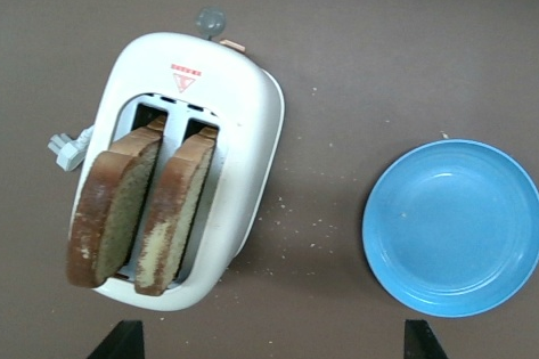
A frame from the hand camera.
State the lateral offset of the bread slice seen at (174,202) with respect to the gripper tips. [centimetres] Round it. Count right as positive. -7
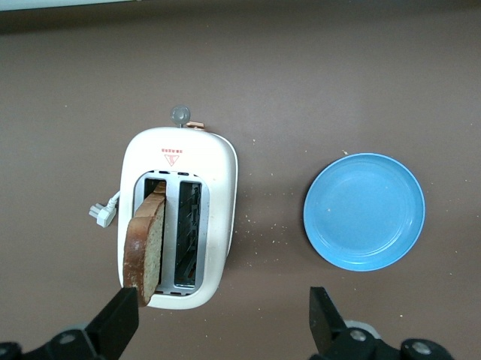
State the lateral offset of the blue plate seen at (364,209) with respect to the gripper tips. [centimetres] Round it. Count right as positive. 22
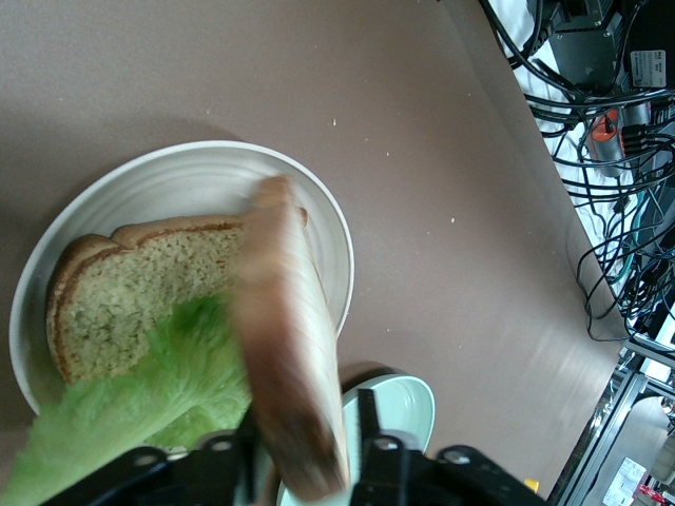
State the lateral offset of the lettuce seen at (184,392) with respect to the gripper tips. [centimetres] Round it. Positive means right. -7
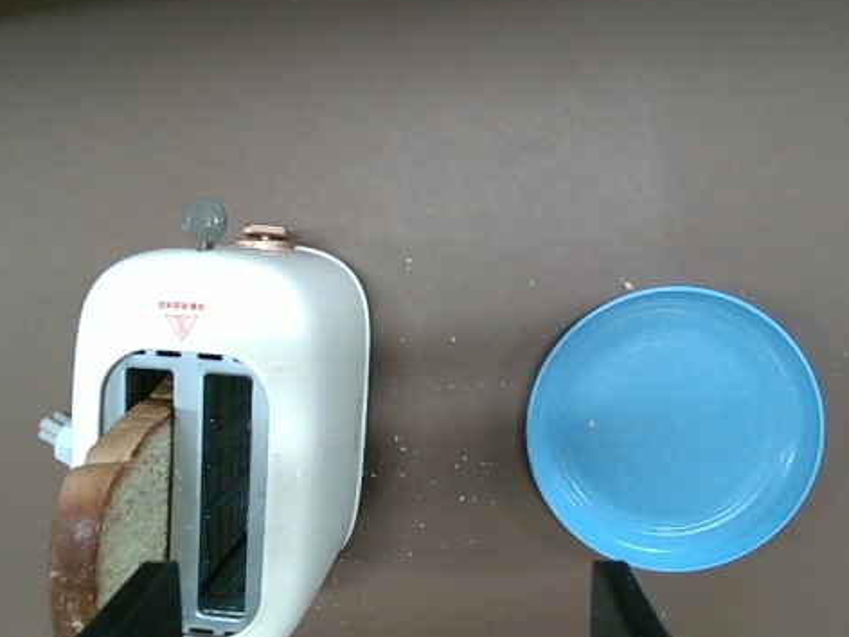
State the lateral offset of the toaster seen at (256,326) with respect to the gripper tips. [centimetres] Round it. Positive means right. -8
